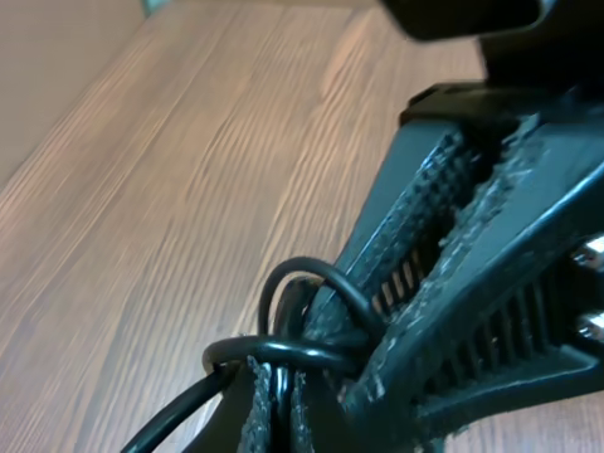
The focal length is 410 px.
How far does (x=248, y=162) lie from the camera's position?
51.6 cm

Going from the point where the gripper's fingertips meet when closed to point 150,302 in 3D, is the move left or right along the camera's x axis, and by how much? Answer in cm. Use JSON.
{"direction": "left", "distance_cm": 15.0}

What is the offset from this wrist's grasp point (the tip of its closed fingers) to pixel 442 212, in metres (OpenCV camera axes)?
(0.041, -0.038, 0.012)

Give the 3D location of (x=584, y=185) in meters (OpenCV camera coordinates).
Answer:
(0.050, -0.007, 0.074)

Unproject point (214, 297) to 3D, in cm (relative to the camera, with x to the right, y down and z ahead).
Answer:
(-8.9, 7.2, 41.0)

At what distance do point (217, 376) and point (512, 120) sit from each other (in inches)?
3.63

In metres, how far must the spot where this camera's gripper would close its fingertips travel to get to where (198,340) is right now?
0.314

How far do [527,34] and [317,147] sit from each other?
0.417 meters

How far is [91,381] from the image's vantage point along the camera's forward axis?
1.206 ft

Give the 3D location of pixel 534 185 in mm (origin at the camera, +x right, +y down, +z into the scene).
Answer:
(45, -8, 81)

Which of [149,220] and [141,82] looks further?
[141,82]

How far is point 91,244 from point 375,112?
0.394 m

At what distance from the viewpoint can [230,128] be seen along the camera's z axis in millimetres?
557

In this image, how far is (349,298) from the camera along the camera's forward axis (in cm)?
9.3

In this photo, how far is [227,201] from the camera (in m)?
0.482

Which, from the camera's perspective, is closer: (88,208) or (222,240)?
(222,240)

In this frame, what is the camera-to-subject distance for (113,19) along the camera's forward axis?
674 millimetres

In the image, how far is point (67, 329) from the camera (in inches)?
15.71

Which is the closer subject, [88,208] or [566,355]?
[566,355]

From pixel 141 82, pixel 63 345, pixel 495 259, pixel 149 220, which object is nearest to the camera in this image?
pixel 495 259

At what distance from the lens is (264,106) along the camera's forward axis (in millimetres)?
579

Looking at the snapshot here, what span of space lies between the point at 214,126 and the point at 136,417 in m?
0.373

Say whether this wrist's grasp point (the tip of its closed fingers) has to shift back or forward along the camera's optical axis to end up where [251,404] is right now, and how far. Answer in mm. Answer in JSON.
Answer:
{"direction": "back", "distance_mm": 28}

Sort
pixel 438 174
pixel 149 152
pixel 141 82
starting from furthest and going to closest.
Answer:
pixel 141 82 > pixel 149 152 > pixel 438 174

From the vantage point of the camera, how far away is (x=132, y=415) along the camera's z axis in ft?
1.142

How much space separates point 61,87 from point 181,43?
0.698ft
